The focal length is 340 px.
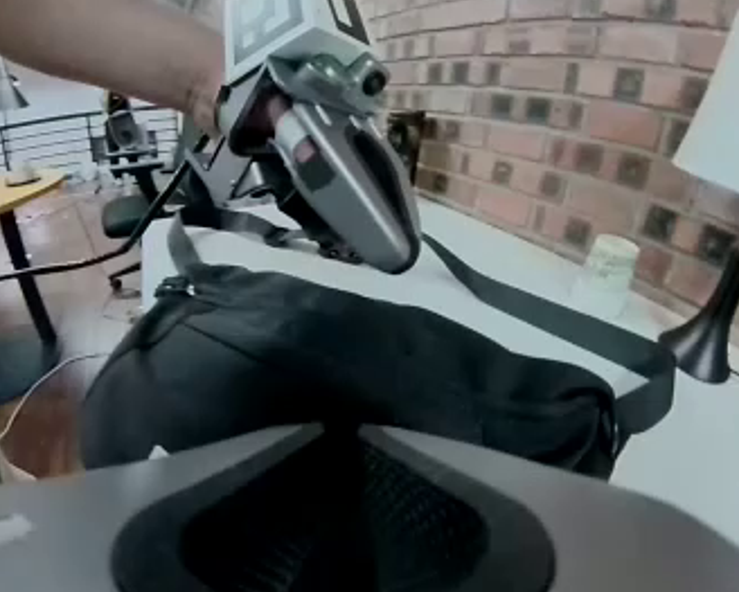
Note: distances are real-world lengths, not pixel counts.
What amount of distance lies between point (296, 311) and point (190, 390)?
0.101 metres

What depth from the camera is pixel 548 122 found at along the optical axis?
48.9 cm

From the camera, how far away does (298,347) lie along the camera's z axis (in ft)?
0.762

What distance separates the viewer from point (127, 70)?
16.1 centimetres

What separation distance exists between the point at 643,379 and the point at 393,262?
30.6cm

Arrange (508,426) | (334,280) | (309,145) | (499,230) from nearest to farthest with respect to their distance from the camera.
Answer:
(309,145), (508,426), (334,280), (499,230)

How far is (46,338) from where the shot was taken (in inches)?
46.01

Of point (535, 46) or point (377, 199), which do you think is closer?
point (377, 199)

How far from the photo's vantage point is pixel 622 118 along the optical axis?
39.3 cm

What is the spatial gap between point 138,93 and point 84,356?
150.9 centimetres

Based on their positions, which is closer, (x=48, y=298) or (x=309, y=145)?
(x=309, y=145)

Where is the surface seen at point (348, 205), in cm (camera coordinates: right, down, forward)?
(-1.1, -4.6, 16.7)

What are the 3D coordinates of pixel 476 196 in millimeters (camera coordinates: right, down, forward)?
(219, -197, 658)

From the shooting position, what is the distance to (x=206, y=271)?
1.117ft

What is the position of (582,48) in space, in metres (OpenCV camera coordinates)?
(0.334, -0.367, 0.398)

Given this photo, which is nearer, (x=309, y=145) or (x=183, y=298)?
(x=309, y=145)

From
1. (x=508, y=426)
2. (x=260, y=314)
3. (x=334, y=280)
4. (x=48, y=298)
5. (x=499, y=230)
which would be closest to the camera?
(x=508, y=426)

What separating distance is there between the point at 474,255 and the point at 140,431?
0.476 meters

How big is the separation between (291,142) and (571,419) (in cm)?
23.8

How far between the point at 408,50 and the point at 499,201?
0.434m

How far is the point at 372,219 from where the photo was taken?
0.546 ft

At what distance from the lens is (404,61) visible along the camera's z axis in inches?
28.02

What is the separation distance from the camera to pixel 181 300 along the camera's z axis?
294 millimetres
